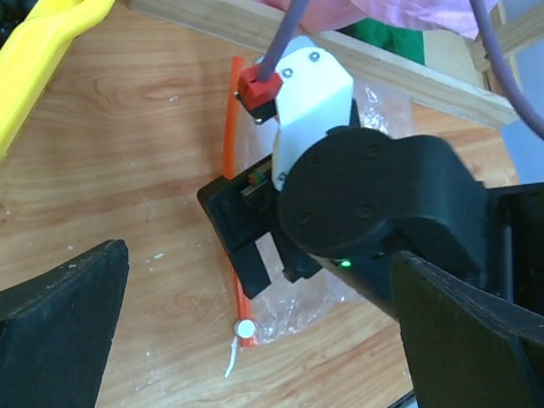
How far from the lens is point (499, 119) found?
677 millimetres

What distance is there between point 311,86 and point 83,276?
16.8 centimetres

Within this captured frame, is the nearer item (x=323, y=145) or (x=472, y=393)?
(x=472, y=393)

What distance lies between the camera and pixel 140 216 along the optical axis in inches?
14.96

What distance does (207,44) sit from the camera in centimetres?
46.6

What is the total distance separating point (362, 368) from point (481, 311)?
39.0cm

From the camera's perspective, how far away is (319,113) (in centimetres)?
24.2

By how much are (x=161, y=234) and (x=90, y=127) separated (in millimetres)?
109

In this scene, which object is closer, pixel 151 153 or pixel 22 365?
pixel 22 365

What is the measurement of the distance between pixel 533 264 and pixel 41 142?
1.131 ft

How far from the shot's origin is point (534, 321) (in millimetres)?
90

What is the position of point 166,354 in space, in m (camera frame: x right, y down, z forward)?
(-0.085, 0.121, 0.360)

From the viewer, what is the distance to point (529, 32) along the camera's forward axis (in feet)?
2.12

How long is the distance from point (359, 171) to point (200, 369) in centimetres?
26.1

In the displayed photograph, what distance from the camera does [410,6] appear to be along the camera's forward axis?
0.32 m

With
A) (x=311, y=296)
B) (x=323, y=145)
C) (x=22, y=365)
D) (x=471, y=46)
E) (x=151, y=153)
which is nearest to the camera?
(x=22, y=365)

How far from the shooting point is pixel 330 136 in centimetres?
19.6

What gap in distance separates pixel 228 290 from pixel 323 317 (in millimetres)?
107

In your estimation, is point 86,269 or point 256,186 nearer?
point 86,269

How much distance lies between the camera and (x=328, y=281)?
0.46 m

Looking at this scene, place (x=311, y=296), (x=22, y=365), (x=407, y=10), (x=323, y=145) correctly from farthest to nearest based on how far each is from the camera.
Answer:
(x=311, y=296) > (x=407, y=10) > (x=323, y=145) > (x=22, y=365)

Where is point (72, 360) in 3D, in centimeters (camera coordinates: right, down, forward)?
(-4.9, 3.8, 10.8)

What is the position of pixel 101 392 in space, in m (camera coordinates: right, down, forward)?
(-0.127, 0.139, 0.329)
